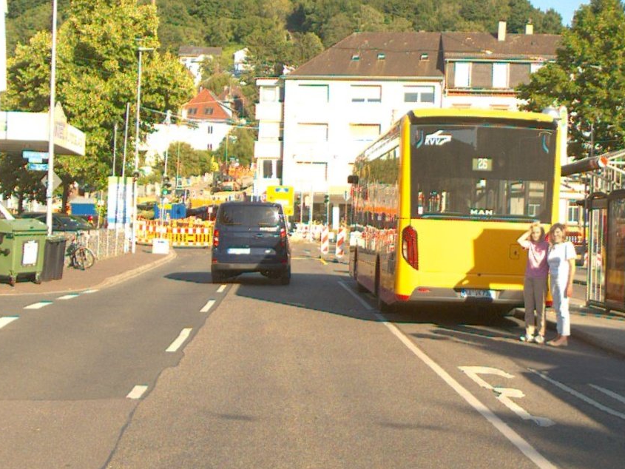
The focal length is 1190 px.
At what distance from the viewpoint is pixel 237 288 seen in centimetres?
2784

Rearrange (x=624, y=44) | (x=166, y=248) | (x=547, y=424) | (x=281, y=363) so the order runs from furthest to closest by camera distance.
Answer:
(x=624, y=44)
(x=166, y=248)
(x=281, y=363)
(x=547, y=424)

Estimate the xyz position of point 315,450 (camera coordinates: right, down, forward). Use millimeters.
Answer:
(22, 1439, 8372)

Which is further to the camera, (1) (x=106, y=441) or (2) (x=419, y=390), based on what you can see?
(2) (x=419, y=390)

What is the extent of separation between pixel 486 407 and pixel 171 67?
170 ft

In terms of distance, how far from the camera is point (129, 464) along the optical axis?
7.83 m

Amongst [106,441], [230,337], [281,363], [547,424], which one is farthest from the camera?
[230,337]

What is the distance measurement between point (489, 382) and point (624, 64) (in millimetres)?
46609

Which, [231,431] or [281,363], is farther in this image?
[281,363]

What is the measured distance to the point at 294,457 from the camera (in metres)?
8.02

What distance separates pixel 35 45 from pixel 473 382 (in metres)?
51.2

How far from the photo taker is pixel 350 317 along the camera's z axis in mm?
19664

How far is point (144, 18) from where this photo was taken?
61.8 m

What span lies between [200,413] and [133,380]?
83.5 inches

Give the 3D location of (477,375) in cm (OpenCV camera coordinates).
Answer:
(176, 143, 1280)

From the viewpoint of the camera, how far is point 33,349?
14.8m

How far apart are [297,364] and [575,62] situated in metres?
50.7

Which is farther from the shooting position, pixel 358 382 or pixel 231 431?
pixel 358 382

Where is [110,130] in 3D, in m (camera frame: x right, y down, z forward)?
(-10.42, -5.13, 61.48)

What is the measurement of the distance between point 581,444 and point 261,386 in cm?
380

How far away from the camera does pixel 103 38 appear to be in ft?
198

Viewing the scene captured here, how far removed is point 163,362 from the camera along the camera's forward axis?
1335 cm

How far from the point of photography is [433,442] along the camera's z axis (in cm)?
874
